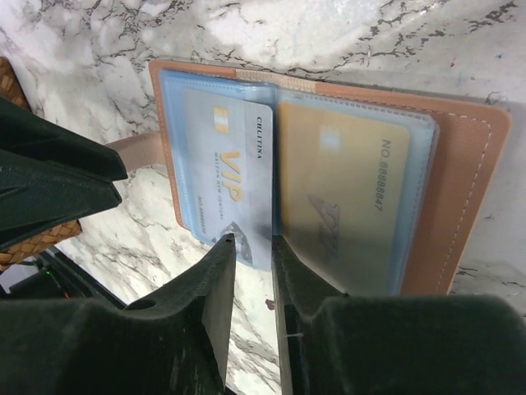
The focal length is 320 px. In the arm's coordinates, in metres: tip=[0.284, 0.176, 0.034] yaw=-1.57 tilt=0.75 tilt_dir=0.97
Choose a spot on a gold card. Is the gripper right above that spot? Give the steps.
Gold card: at (342, 160)
Spot straight below the gripper: (268, 231)
Error right in the picture ≈ 0.035 m
Error up in the picture ≈ 0.044 m
Picture right, in the arm's axes = (cos(yaw), sin(yaw)) = (cos(-1.57), sin(-1.57)) = (0.001, -1.000)
Picture up, in the arm's axes = (-sin(yaw), cos(yaw)) = (1.000, 0.001)
Move = error right × picture right + error up × picture up = 0.035 × (0.001, -1.000) + 0.044 × (1.000, 0.001) = (0.044, -0.035) m
Target = tip + move = (0.284, 0.176) + (0.044, -0.035) = (0.328, 0.141) m
Distance to move = √(0.044² + (-0.035)²) = 0.056 m
Lined up (within 0.02 m)? 0.056 ≥ 0.02, so no
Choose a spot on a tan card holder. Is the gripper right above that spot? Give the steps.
Tan card holder: at (473, 129)
Spot straight below the gripper: (268, 231)
Error right in the picture ≈ 0.073 m
Error up in the picture ≈ 0.060 m
Picture right, in the arm's axes = (cos(yaw), sin(yaw)) = (cos(-1.57), sin(-1.57)) = (0.001, -1.000)
Picture up, in the arm's axes = (-sin(yaw), cos(yaw)) = (1.000, 0.001)
Move = error right × picture right + error up × picture up = 0.073 × (0.001, -1.000) + 0.060 × (1.000, 0.001) = (0.060, -0.073) m
Target = tip + move = (0.284, 0.176) + (0.060, -0.073) = (0.344, 0.103) m
Distance to move = √(0.060² + (-0.073)²) = 0.094 m
Lined up (within 0.02 m)? 0.094 ≥ 0.02, so no
